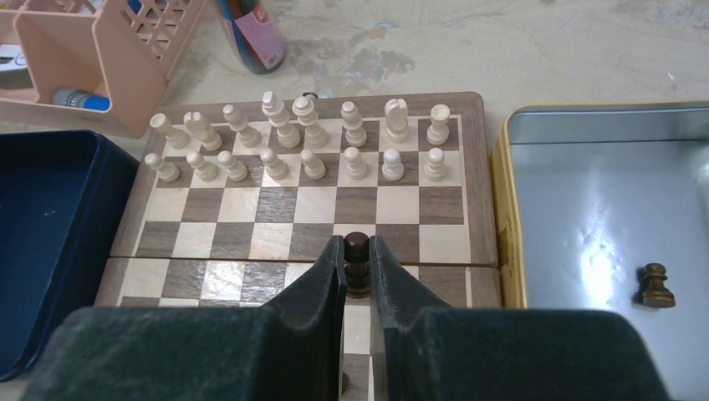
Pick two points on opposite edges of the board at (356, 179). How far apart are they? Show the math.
Physical size ≈ 28.4 cm
Endpoints: (136, 179), (489, 179)
Size in the image = 489 - 136 = 353 px
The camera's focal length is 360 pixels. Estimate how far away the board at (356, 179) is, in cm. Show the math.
Depth = focal length · physical size / size in the image = 360 · 28.4 / 353 = 29.0 cm
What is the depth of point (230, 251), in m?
0.266
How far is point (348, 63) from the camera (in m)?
0.355
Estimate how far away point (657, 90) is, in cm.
30.0
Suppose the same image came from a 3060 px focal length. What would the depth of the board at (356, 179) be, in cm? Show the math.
Depth = focal length · physical size / size in the image = 3060 · 28.4 / 353 = 246.2 cm
